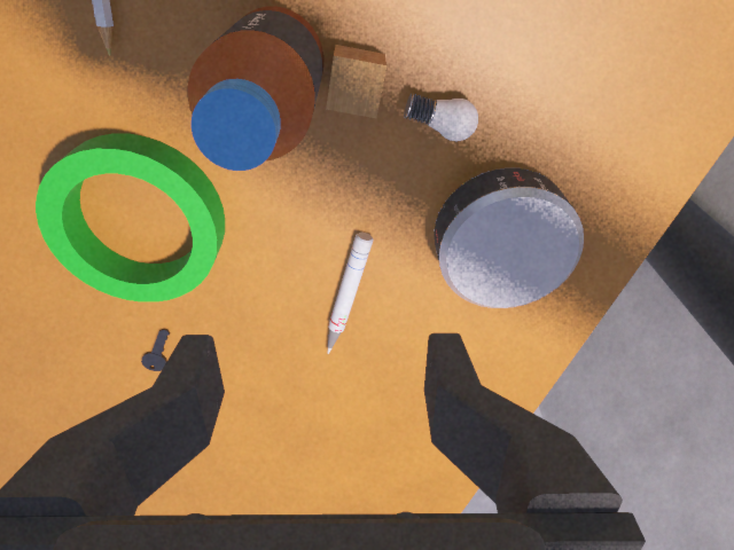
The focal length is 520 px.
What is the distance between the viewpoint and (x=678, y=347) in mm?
685

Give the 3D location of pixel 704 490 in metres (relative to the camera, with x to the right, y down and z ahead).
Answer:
(0.383, 0.245, 0.599)

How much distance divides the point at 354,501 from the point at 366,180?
1.115 feet

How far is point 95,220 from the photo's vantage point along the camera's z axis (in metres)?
0.333

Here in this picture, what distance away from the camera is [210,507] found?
1.693 ft

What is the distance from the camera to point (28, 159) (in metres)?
0.309

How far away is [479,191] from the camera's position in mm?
297

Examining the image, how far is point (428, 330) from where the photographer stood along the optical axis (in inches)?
15.27

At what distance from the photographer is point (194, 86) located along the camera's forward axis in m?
0.203

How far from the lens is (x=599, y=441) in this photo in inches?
31.01

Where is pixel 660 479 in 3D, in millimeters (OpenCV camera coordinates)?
(368, 257, 663)

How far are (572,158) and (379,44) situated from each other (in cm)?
13.3

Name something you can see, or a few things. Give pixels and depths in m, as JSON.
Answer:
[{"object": "can", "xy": [507, 238], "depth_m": 0.303}, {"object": "marker", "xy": [349, 285], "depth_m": 0.350}, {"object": "cube", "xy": [356, 81], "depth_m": 0.260}, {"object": "key", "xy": [156, 353], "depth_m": 0.395}, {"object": "bottle", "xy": [256, 88], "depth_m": 0.185}, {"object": "bulb", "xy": [444, 116], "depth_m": 0.278}]

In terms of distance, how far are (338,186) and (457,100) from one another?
86mm

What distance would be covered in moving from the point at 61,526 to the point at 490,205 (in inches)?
9.79
